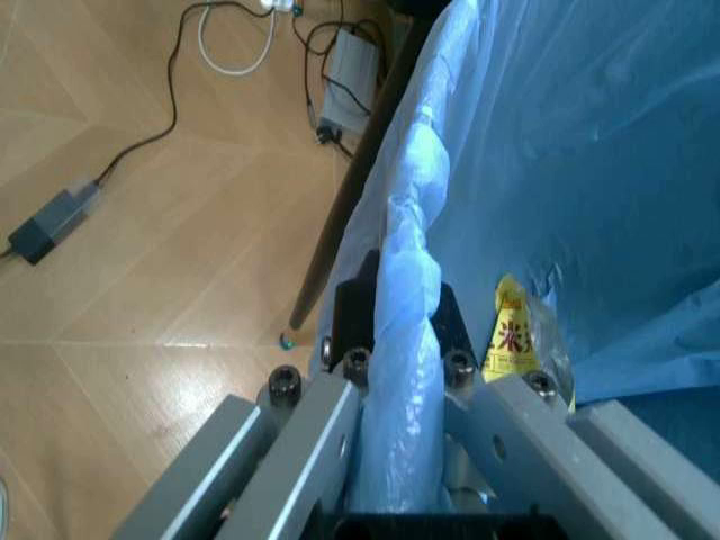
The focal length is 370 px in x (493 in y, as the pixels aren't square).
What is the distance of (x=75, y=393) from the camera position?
0.71 metres

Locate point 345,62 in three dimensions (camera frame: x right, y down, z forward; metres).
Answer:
(-0.044, -0.447, 1.056)

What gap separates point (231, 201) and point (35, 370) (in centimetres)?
46.5

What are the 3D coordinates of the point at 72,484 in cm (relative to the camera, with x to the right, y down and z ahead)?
(-54.6, 30.7, 67.7)

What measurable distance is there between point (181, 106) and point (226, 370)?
0.52 m

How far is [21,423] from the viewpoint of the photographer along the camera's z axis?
26.72 inches

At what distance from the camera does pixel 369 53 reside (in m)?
1.09

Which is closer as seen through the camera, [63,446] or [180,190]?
[63,446]

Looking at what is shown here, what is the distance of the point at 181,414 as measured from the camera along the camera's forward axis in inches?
29.73

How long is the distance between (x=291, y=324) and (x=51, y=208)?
54.5 cm

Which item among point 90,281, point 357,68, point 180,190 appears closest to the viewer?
point 90,281

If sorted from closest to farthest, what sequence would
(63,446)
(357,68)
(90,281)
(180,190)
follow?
(63,446)
(90,281)
(180,190)
(357,68)

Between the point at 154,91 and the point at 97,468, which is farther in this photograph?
the point at 154,91

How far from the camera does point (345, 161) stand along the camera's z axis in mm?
1023

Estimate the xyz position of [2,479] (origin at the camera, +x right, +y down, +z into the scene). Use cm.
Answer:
(-65.1, 28.9, 65.3)

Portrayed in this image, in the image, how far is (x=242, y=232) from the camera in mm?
890

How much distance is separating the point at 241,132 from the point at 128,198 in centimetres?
29.4

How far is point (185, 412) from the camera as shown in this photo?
75.9cm

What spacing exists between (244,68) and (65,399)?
2.397ft

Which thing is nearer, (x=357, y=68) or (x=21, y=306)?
(x=21, y=306)

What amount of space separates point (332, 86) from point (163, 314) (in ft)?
2.05

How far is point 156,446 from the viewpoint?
729 millimetres

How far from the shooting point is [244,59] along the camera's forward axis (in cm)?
101.6
